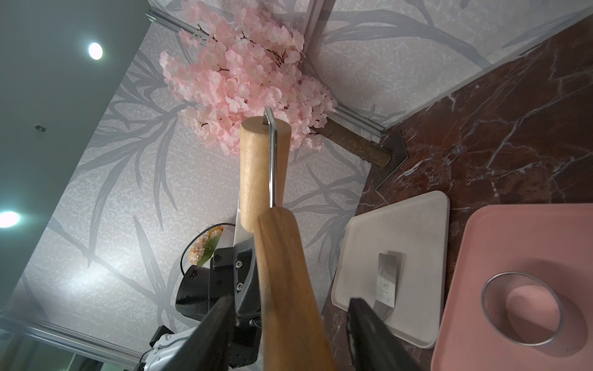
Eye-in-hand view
Q: gripper to the pink tray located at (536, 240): go left or go right?
A: Right
Q: How much approach distance remains between the fingertips and the pink tray? (Unit: meters)
A: Around 0.146 metres
